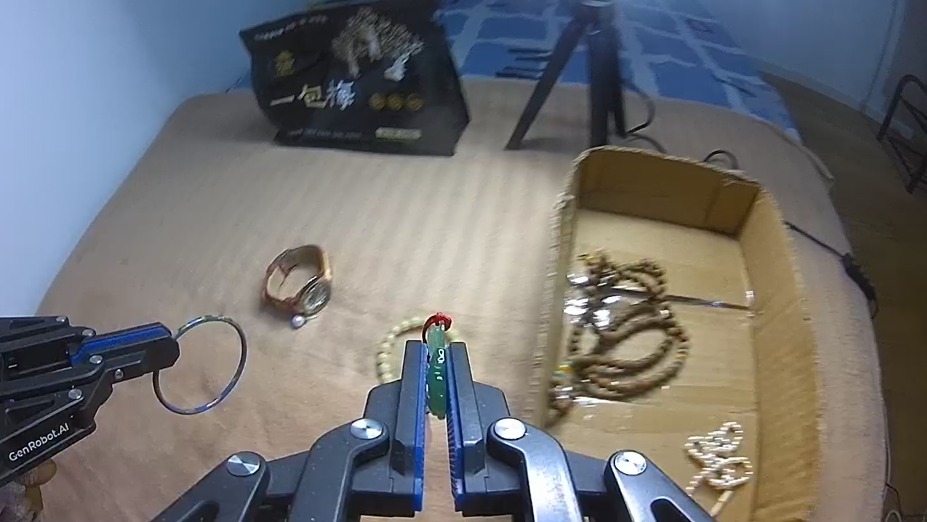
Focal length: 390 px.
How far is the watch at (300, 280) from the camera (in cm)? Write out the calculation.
Real size: about 6.0 cm
Edge pixels: (278, 309), (324, 251)
Size in pixels = sqrt((324 - 278)^2 + (309 - 251)^2) = 74 px
Depth = focal length * real size / size in pixels = 390 * 6.0 / 74 = 31.6 cm
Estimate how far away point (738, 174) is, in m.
0.235
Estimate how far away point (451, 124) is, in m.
0.368
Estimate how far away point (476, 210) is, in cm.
33.9
